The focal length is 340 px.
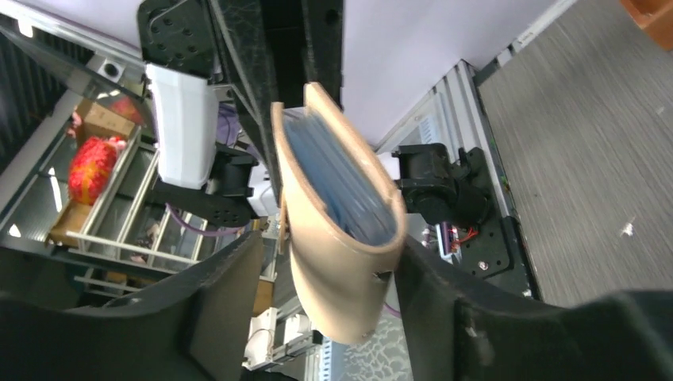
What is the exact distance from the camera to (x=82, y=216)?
3.329m

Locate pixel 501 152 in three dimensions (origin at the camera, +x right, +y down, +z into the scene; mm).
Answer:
(243, -62, 492)

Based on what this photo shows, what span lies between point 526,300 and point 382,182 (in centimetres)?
4.8

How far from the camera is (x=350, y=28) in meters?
0.604

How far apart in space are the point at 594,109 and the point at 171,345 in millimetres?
479

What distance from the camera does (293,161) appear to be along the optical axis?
0.110 meters

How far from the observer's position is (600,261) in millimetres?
337

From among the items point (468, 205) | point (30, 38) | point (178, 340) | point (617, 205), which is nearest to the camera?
point (178, 340)

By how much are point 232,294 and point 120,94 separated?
1.957ft

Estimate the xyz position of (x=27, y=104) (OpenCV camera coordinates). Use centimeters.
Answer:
(-303.4, -90.0, 338.0)

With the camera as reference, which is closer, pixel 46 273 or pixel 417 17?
pixel 417 17

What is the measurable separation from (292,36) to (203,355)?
5.83 inches

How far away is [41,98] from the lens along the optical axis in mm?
3552

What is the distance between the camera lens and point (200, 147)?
14.32 inches

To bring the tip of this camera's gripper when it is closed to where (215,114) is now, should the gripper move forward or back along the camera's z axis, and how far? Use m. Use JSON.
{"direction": "forward", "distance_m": 0.190}

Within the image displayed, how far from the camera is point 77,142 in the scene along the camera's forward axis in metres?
3.636

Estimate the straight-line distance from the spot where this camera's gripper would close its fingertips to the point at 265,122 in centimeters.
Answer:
6.2

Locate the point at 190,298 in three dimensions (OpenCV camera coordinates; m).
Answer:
(-0.031, 0.023, 0.075)

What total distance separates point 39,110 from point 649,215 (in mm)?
4802

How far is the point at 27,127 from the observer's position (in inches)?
138.09

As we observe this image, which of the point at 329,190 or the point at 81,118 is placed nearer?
the point at 329,190

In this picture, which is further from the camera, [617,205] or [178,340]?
[617,205]

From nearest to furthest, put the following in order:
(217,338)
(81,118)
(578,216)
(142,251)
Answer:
1. (217,338)
2. (578,216)
3. (142,251)
4. (81,118)

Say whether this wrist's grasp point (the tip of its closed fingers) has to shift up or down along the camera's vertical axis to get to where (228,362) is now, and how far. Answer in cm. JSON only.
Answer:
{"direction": "down", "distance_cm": 2.9}

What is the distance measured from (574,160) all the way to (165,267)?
3.828 m

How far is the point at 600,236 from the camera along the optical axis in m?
0.343

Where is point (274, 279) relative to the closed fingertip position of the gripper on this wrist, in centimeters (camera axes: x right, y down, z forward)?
(-62.7, 90.8, 362.9)
